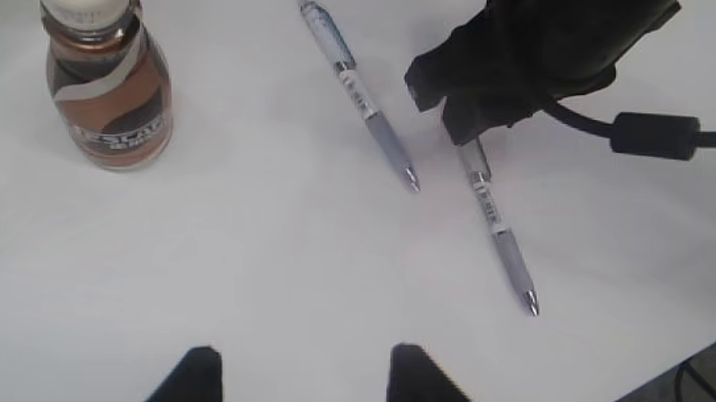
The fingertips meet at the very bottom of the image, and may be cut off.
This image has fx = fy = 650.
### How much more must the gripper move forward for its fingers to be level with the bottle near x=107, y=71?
approximately 178 millimeters

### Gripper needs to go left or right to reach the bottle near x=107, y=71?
left

